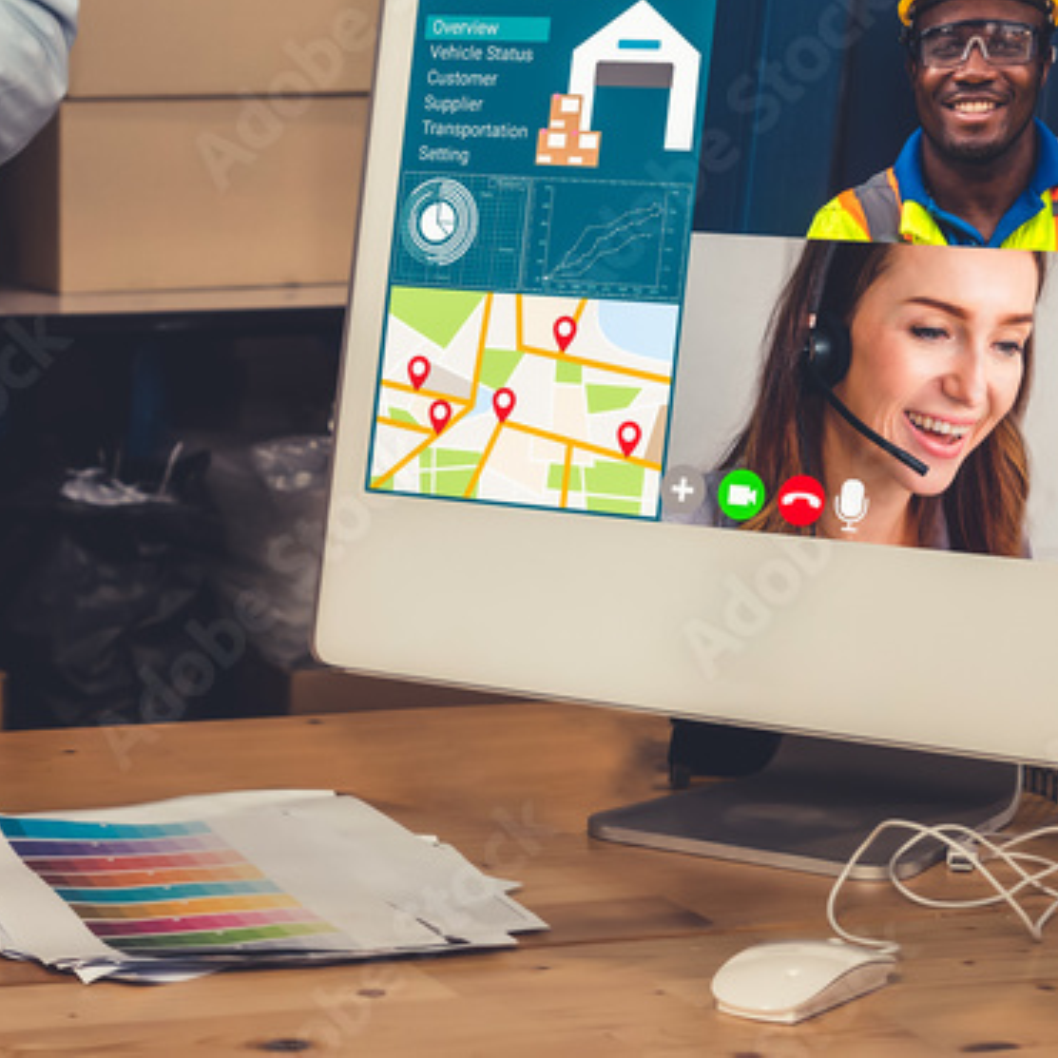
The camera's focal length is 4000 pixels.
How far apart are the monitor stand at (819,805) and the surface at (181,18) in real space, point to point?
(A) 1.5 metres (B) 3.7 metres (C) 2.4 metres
(A) 1.5 metres
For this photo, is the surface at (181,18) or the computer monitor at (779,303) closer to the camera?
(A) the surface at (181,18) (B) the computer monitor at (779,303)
(B) the computer monitor at (779,303)
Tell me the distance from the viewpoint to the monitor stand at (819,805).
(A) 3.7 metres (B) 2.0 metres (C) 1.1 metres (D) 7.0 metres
(B) 2.0 metres
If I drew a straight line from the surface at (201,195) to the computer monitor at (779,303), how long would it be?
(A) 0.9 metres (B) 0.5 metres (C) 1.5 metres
(C) 1.5 metres
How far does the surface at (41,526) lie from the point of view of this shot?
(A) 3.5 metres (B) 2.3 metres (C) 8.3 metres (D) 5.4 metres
(A) 3.5 metres
